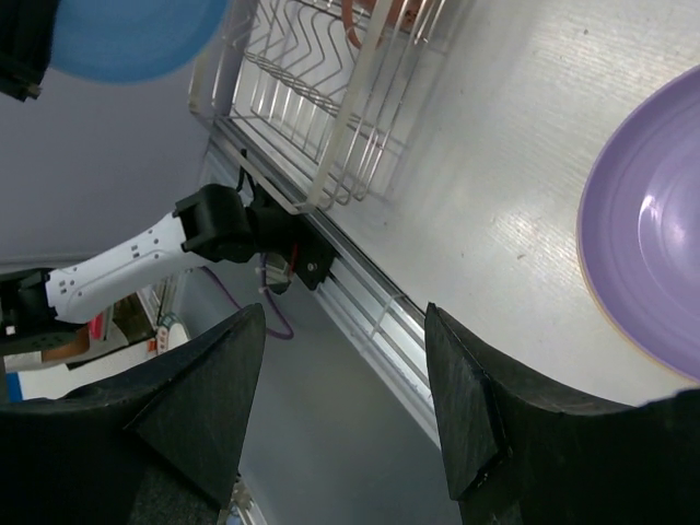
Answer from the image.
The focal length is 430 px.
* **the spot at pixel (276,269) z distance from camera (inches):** 24.7
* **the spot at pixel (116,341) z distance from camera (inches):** 59.7
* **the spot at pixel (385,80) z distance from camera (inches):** 18.4
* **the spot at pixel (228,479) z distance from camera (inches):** 4.2
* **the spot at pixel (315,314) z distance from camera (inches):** 23.0
